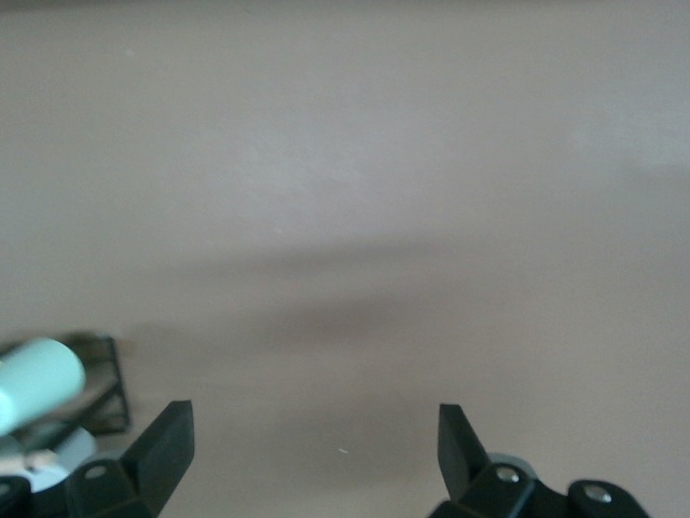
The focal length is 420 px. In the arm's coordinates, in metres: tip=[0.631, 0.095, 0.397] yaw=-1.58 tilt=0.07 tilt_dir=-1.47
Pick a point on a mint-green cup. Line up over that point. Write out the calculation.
Mint-green cup: at (38, 377)
Spot straight below the gripper: (316, 273)
Offset right in the image ≈ -0.287 m
Offset up in the image ≈ -0.083 m
Image right, in the arm's axes = (cos(yaw), sin(yaw)) = (cos(-1.58), sin(-1.58)) = (-0.009, -1.000)
Image up, in the arm's axes = (-sin(yaw), cos(yaw)) = (1.000, -0.009)
Move = offset right * image right + offset up * image up = -0.287 * (-0.009, -1.000) + (-0.083) * (1.000, -0.009) = (-0.080, 0.288) m
Target = tip + move = (0.631, 0.095) + (-0.080, 0.288) = (0.551, 0.383) m
Length of the move = sqrt((-0.080)^2 + 0.288^2) = 0.299 m
Lined up to begin with (within 0.02 m)? 0.299 >= 0.02, so no
